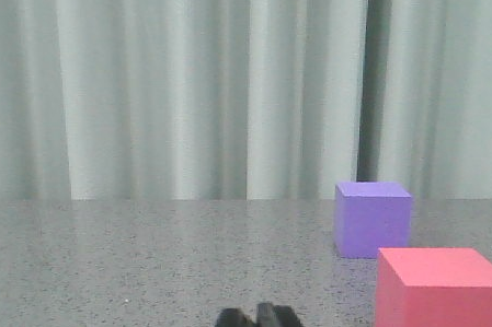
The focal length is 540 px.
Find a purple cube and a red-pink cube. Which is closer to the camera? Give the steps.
Purple cube: pixel (374, 211), depth ≈ 48.1 cm
Red-pink cube: pixel (444, 302), depth ≈ 28.7 cm
Compare the depths: 28.7 < 48.1
Answer: red-pink cube
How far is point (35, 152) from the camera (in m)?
0.73
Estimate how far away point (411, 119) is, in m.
0.70
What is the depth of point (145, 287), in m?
0.43
